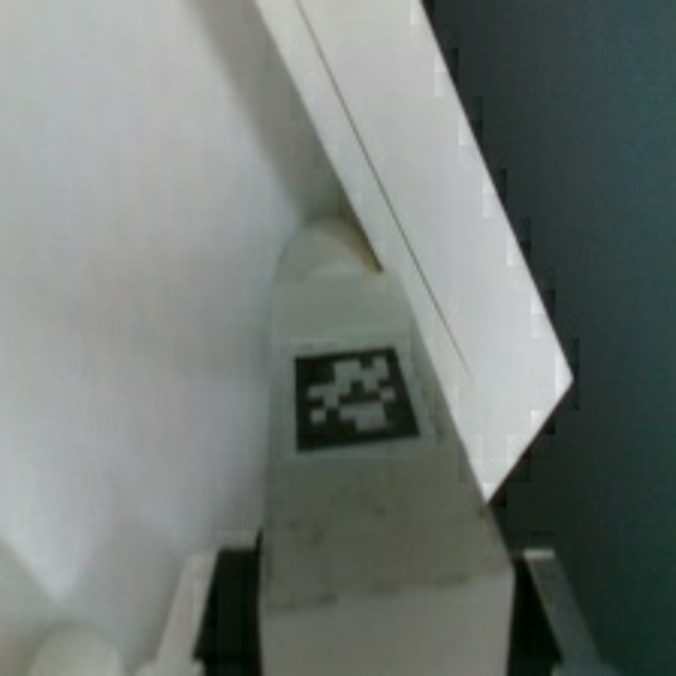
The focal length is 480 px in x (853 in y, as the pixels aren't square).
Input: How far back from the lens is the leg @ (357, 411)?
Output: Somewhere near 7.9 cm.
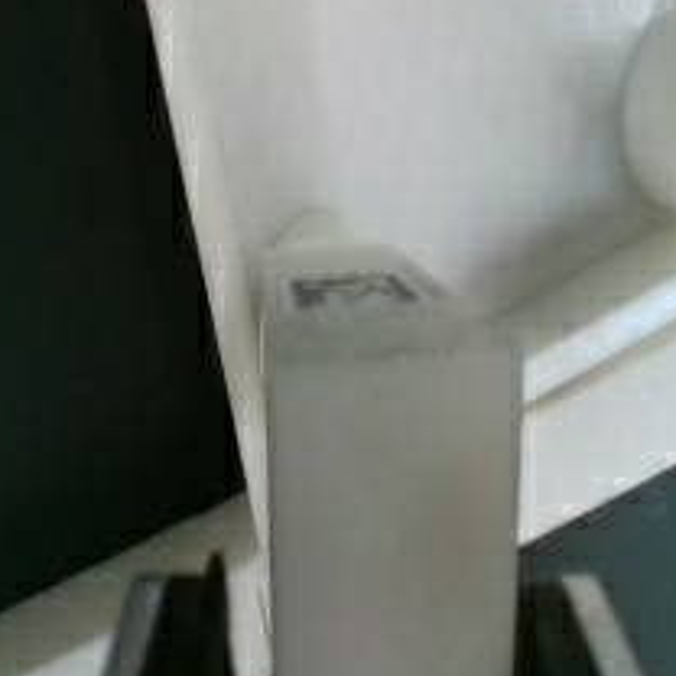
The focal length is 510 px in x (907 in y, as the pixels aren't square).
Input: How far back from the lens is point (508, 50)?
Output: Somewhere near 15.1 cm.
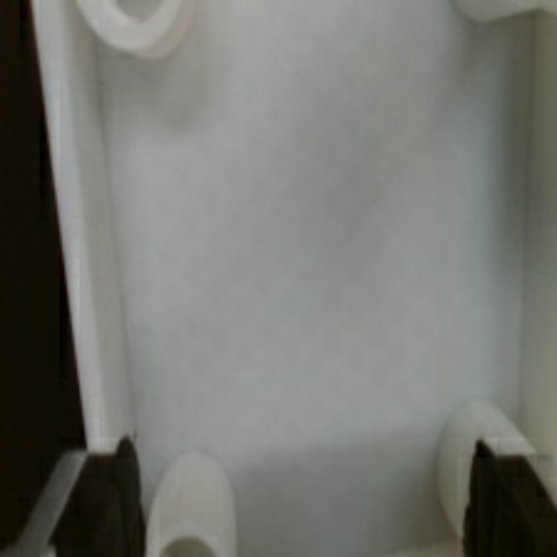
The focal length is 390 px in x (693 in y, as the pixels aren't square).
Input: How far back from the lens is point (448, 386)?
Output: Somewhere near 15.8 cm.
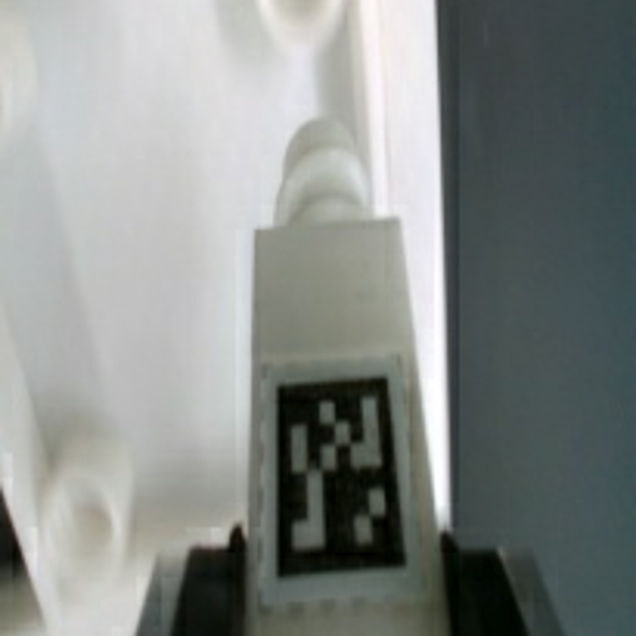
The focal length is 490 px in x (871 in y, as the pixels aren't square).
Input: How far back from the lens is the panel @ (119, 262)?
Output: Somewhere near 21.1 cm.
